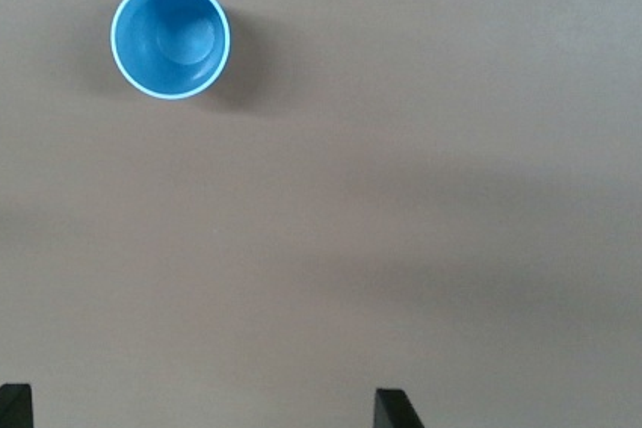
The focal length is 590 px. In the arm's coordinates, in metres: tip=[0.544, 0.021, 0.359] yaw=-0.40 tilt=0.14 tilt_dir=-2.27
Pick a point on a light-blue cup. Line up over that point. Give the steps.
Light-blue cup: at (171, 26)
Spot straight below the gripper: (246, 154)
Error right in the picture ≈ -0.061 m
Error up in the picture ≈ 0.109 m
Picture right, in the arm's axes = (cos(yaw), sin(yaw)) = (cos(-0.40), sin(-0.40)) = (0.921, -0.389)
Picture up, in the arm's axes = (-sin(yaw), cos(yaw)) = (0.389, 0.921)
Move = error right · picture right + error up · picture up = -0.061 · (0.921, -0.389) + 0.109 · (0.389, 0.921) = (-0.014, 0.124) m
Goal = tip + move = (0.544, 0.021) + (-0.014, 0.124) = (0.530, 0.145) m
Distance to move = √((-0.014)² + 0.124²) = 0.125 m
Already lined up (within 0.02 m)? 0.125 ≥ 0.02, so no
